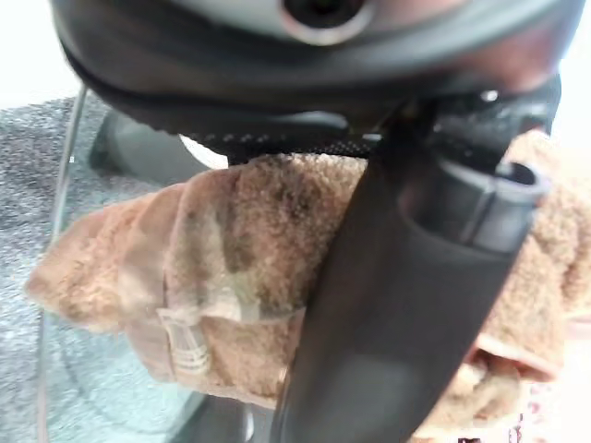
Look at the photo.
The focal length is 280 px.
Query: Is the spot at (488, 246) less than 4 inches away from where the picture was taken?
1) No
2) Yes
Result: 2
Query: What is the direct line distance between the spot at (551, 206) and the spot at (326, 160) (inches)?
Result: 2 inches
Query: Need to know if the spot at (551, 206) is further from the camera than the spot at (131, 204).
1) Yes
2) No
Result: 2
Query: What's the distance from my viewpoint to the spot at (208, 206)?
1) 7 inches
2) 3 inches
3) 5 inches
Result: 2
